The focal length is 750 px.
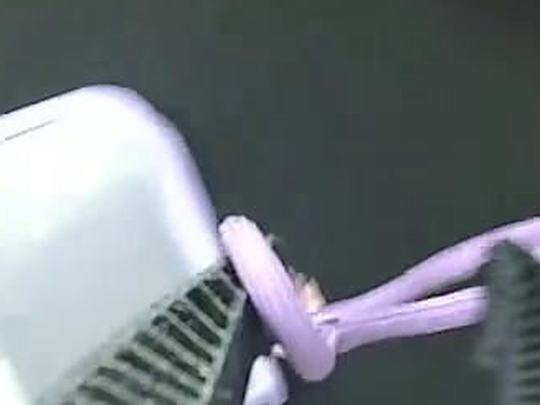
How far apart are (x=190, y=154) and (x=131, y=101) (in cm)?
3.1

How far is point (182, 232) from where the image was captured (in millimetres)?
283

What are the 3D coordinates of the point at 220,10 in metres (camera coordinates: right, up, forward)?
(-0.020, 0.077, 0.300)

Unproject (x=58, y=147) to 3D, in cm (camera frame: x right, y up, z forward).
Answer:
(-7.8, 2.1, 28.6)

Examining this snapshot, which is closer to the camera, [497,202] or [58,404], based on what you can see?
[58,404]

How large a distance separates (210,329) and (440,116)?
207mm

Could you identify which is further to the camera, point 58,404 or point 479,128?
point 479,128

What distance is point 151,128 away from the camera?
28.8cm

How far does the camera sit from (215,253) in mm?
280

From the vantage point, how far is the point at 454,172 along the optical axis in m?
0.29

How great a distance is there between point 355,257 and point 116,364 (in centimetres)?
18.9

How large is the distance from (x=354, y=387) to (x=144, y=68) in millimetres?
144

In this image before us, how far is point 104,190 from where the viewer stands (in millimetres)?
285

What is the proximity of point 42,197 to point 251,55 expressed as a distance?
0.10 metres

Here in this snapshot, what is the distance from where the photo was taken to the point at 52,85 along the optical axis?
29.1cm

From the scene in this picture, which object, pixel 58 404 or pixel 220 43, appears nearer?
pixel 58 404

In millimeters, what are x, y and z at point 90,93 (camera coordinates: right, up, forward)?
(-68, 42, 289)

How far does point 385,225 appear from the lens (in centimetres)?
28.8

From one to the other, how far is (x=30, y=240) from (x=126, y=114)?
0.185ft

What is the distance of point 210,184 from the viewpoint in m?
0.29

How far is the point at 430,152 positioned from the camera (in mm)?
294
